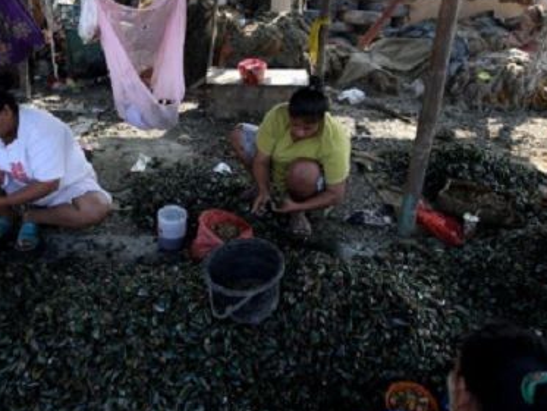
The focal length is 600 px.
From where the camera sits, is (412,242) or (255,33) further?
(255,33)

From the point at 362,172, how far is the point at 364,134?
1.32 meters

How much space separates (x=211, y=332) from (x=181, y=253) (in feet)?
4.13

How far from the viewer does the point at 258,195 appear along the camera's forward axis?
4378 mm

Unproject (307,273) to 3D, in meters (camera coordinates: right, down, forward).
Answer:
(0.18, 0.37, 3.28)

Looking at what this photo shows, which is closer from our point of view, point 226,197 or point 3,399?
point 3,399

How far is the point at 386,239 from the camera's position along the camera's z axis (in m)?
4.58

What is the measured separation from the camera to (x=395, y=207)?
4.96 meters

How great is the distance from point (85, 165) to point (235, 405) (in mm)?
2182

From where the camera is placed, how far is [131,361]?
280 cm

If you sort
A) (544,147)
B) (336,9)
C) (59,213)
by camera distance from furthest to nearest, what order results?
(336,9)
(544,147)
(59,213)

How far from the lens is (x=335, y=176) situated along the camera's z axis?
4.19 metres

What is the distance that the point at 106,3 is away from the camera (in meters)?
6.40

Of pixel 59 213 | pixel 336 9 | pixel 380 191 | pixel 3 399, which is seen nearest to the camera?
pixel 3 399

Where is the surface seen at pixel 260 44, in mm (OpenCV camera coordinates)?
(-219, -2495, 9320)

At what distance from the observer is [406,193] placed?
442cm

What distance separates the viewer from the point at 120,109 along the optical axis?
6663 mm

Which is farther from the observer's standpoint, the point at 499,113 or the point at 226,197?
the point at 499,113

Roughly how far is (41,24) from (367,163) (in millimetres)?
5184

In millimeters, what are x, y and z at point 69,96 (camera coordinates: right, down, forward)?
(-2769, -1487, 7865)

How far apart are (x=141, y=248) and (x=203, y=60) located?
4442mm

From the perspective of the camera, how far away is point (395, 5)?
6.08 meters

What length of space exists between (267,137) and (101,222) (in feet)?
4.70
